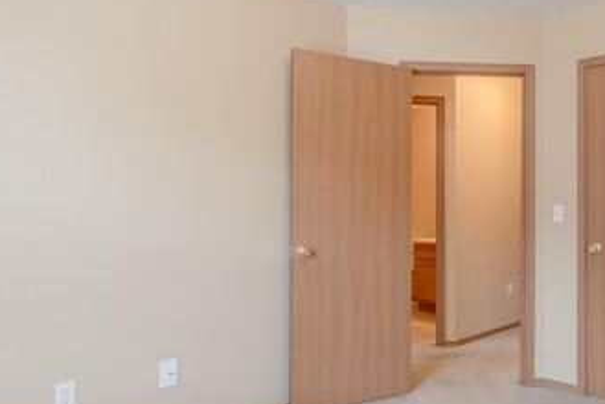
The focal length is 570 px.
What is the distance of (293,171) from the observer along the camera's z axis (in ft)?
10.2

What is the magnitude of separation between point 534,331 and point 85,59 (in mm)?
2886

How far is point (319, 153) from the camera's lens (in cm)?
314

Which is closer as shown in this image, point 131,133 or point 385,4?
point 131,133

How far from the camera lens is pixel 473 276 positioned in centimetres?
460

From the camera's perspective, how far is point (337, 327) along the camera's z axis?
10.5 ft

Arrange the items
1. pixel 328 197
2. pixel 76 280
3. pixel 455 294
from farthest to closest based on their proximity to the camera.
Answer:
pixel 455 294 > pixel 328 197 > pixel 76 280

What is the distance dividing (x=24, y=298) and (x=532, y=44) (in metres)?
3.03

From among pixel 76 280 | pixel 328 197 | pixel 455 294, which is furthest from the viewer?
pixel 455 294

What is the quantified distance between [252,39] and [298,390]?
6.14ft

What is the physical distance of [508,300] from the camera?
4.91m

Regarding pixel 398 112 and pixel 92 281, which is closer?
pixel 92 281

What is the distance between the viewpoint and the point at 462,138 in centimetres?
448

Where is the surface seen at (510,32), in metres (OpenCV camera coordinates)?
(1.31, -1.07, 3.42)

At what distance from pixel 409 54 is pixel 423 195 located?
9.08ft

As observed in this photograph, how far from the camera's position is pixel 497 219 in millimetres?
4755

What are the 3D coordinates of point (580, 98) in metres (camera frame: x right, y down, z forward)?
(1.69, -0.63, 3.24)

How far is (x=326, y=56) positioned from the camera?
3.13 meters

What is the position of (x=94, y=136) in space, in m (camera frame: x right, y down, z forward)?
(-0.84, -0.27, 2.54)

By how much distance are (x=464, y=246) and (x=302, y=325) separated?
1930 millimetres

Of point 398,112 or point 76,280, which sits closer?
point 76,280

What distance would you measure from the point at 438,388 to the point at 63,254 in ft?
7.39

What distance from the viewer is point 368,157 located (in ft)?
10.7
